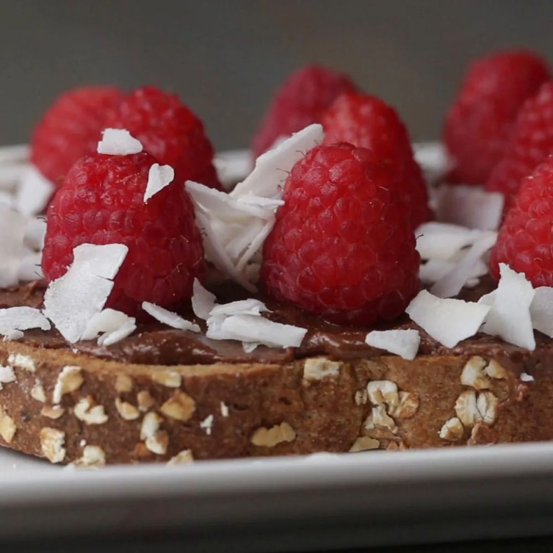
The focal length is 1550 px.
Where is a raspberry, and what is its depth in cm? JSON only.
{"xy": [342, 240], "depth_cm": 19.5}
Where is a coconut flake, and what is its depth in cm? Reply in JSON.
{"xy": [83, 288], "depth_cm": 19.5}
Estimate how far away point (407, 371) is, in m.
0.196
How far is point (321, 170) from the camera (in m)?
0.198
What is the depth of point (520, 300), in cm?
19.6
